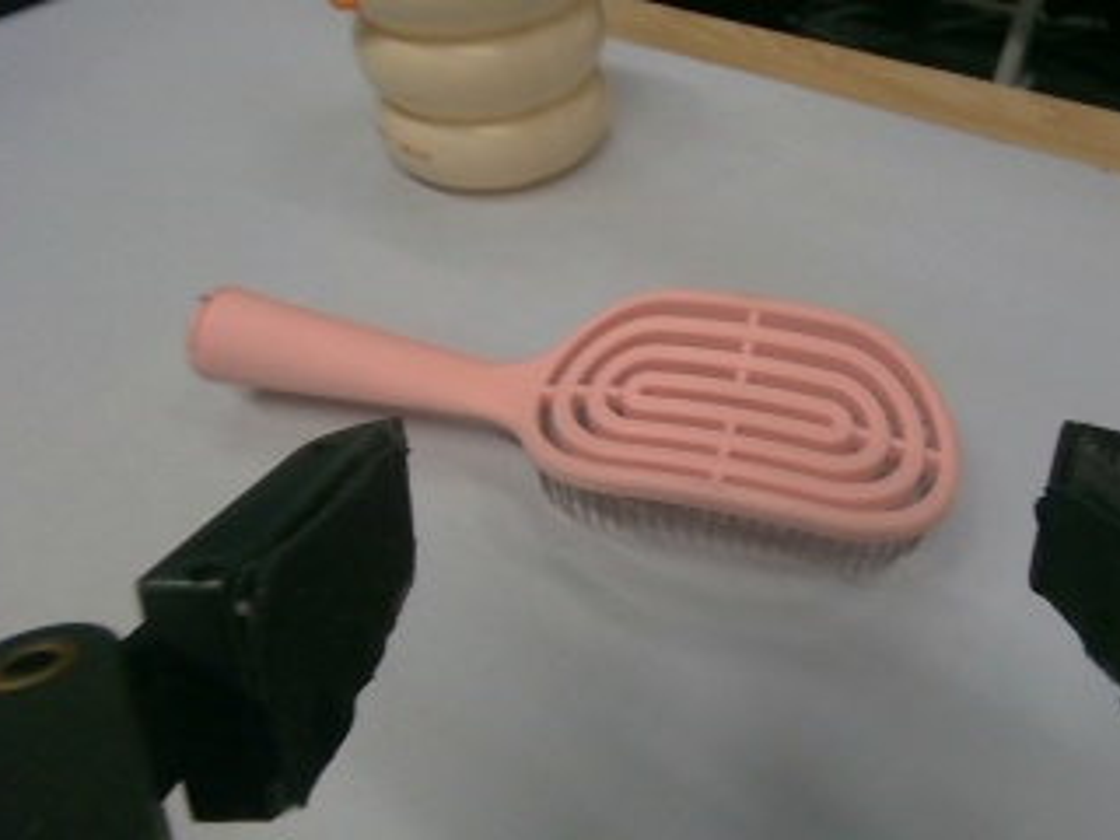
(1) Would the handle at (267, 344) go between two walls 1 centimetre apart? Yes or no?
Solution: no
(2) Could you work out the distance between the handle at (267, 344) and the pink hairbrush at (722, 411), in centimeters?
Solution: approx. 13.4 centimetres
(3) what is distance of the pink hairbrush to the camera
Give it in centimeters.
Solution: approx. 20.1 centimetres
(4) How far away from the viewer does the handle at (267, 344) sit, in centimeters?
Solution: approx. 22.3 centimetres
